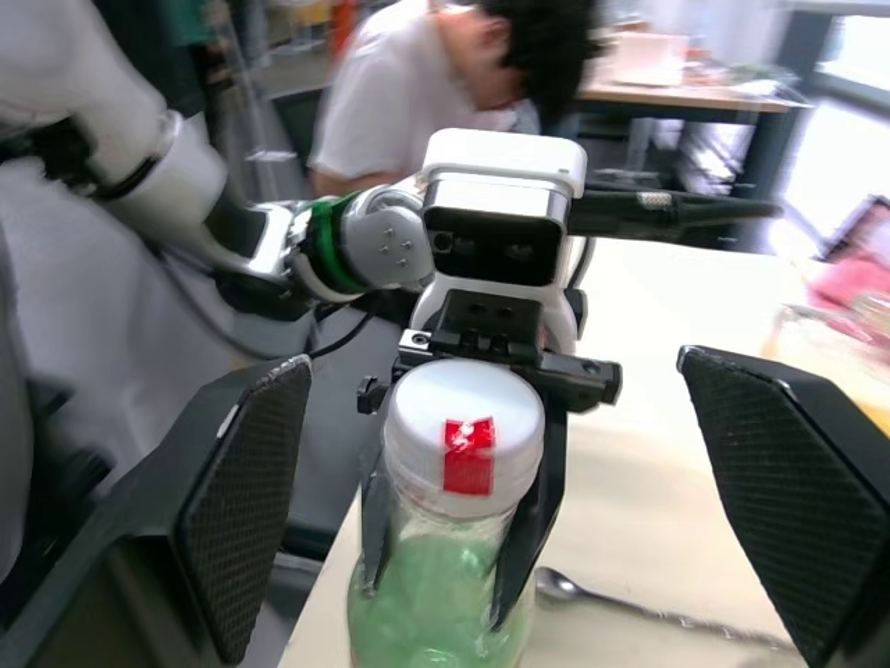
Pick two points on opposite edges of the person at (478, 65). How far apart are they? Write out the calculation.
True size ≈ 45.3 cm
Edge pixels: (319, 115), (591, 31)
Size in pixels = √((591 - 319)² + (115 - 31)²) = 285 px
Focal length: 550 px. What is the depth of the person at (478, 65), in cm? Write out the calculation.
Distance from the camera = focal length · true size / size in pixels = 550 · 45.3 / 285 = 87.4 cm
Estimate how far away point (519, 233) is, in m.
0.154
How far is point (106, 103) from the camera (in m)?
0.250
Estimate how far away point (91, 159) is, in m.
0.260
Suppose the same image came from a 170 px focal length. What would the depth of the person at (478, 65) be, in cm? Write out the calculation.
Distance from the camera = focal length · true size / size in pixels = 170 · 45.3 / 285 = 27.0 cm
